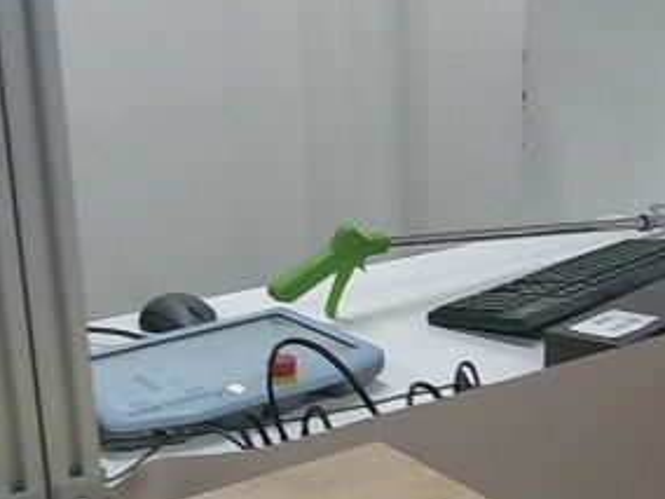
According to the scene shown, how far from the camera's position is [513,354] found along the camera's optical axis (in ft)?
3.730

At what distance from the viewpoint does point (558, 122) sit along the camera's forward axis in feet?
8.128

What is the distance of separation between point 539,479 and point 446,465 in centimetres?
5.8

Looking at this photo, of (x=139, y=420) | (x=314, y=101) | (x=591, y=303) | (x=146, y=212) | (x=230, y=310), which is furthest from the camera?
(x=314, y=101)

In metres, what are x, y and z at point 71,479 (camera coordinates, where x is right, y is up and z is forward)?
(-0.141, -0.124, 0.576)

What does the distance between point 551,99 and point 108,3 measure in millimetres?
1033

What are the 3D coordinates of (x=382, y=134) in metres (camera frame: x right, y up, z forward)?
(0.121, 0.275, 2.695)

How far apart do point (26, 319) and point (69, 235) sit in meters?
0.048

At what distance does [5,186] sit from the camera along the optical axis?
53.9cm

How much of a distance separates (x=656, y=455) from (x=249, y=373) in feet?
1.556

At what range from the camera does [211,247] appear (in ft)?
9.298

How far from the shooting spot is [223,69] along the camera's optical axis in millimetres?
2779

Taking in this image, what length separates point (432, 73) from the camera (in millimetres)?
2618

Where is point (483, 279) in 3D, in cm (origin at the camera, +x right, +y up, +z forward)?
(19.8, -4.1, 144.1)

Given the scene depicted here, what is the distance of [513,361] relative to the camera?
1.111 m

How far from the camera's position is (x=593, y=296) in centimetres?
124.1

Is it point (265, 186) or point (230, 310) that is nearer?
point (230, 310)

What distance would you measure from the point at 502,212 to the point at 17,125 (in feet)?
6.713

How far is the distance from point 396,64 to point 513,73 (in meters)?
0.351

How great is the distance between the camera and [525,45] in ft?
7.842

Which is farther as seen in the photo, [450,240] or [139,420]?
[450,240]

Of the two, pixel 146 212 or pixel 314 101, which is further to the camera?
pixel 314 101

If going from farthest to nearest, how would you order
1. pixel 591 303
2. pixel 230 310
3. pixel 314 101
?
1. pixel 314 101
2. pixel 230 310
3. pixel 591 303
